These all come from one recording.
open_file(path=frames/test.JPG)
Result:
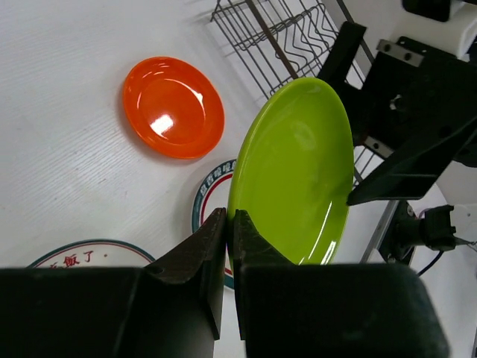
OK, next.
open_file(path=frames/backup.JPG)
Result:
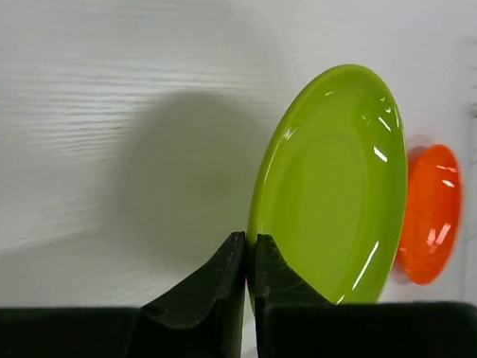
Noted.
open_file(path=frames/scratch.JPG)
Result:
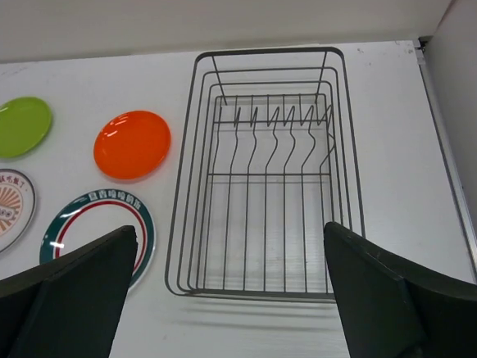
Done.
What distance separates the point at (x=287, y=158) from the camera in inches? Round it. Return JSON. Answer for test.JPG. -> {"answer_in": 8}
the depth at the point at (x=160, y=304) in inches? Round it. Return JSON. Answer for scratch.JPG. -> {"answer_in": 19}
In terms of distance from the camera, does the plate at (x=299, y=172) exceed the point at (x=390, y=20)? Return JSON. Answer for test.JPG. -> {"answer": false}
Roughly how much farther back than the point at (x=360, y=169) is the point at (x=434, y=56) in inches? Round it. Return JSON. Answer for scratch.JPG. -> {"answer_in": 4}
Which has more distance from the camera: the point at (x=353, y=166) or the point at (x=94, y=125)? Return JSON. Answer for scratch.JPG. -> {"answer": "point at (x=94, y=125)"}
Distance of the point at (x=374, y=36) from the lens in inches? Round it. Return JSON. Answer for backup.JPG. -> {"answer_in": 12}
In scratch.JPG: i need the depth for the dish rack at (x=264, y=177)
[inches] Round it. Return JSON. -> {"answer_in": 22}
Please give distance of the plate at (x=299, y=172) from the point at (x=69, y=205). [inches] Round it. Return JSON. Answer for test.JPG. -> {"answer_in": 10}
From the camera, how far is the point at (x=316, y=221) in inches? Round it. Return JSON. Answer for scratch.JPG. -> {"answer_in": 21}
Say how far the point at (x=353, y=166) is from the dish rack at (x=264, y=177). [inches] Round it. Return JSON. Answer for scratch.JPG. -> {"answer_in": 6}
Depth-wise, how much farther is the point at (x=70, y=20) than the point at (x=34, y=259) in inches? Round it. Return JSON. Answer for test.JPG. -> {"answer_in": 3}
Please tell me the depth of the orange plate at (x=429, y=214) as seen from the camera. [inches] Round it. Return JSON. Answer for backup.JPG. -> {"answer_in": 16}
